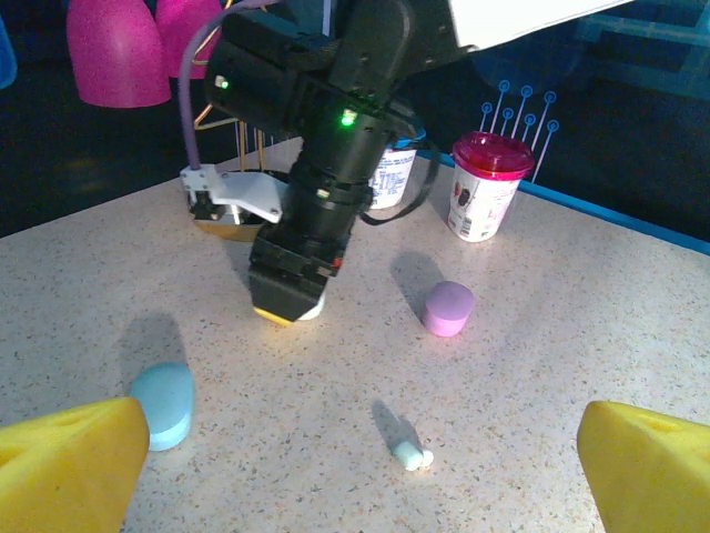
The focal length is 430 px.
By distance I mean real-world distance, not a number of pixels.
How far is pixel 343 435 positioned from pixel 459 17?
26.8 centimetres

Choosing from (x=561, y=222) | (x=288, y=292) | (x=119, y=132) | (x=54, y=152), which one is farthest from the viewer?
(x=561, y=222)

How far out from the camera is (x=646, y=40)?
1.820 feet

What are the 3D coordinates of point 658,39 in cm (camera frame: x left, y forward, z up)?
(-38.9, 54.7, 29.0)

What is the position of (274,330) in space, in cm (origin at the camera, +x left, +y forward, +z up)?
(7.0, 37.9, -5.7)

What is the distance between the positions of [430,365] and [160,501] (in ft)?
0.712

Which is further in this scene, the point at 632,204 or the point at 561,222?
the point at 632,204

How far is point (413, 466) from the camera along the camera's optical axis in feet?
0.918

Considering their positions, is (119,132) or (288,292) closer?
(288,292)

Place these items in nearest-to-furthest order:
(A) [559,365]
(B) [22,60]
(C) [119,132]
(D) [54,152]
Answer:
1. (A) [559,365]
2. (B) [22,60]
3. (D) [54,152]
4. (C) [119,132]

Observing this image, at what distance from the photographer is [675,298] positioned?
0.473 metres

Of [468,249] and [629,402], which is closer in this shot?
[629,402]

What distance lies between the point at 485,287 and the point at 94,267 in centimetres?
40.0

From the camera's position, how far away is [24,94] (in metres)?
0.421

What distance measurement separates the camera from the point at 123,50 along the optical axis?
1.230 ft

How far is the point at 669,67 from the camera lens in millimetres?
552

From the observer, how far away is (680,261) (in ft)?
1.769

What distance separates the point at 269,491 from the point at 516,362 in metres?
0.229

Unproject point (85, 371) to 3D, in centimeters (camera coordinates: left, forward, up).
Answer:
(20.4, 32.5, -8.0)

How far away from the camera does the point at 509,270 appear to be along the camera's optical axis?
48.9cm

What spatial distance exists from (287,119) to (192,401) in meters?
0.199

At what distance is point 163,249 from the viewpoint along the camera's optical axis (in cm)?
46.0

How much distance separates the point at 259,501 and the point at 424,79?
27.51 inches
